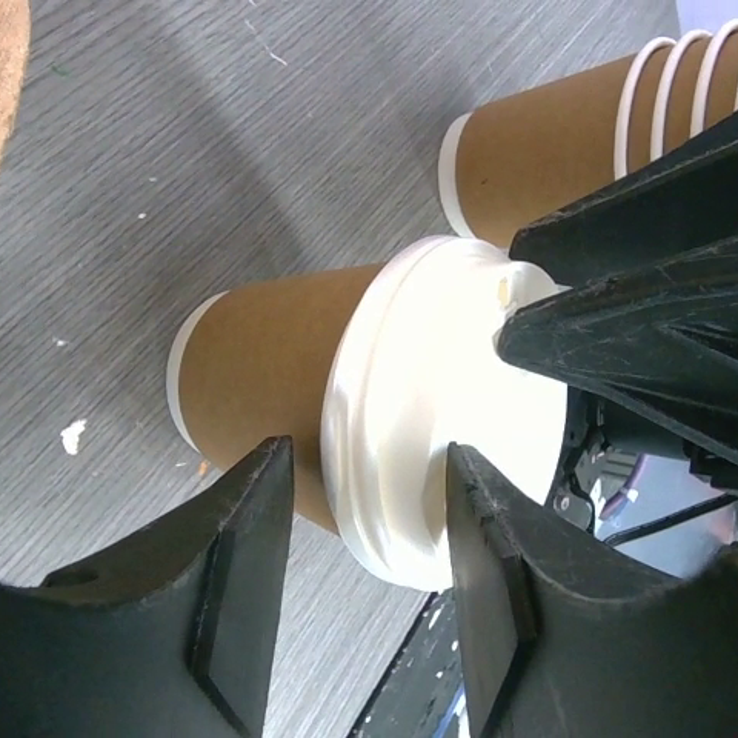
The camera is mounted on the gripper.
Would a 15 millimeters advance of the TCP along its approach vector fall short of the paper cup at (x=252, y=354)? yes
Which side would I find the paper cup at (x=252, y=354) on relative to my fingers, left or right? left
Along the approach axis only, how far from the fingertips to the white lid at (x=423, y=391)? 0.5 centimeters
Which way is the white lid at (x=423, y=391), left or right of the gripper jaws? right
